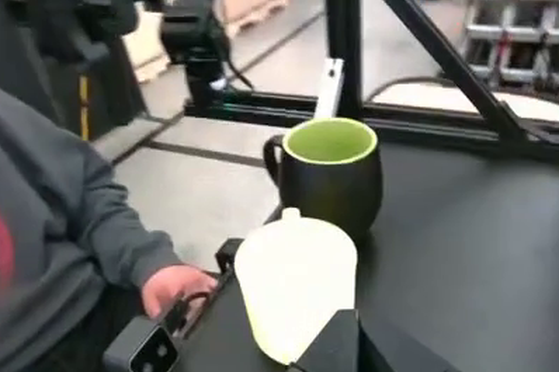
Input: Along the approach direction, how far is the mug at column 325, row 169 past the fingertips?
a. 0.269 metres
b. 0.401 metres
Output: a.
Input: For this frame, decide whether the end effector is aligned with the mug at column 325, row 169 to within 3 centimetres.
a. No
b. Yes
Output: b.
